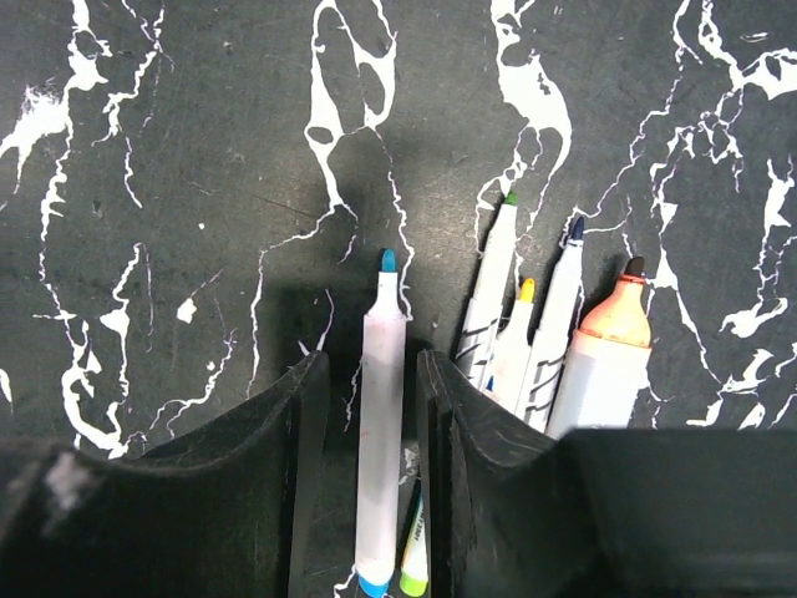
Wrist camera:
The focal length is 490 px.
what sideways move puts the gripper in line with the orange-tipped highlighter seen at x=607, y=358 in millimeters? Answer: right 70
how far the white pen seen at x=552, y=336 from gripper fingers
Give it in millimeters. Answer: 55
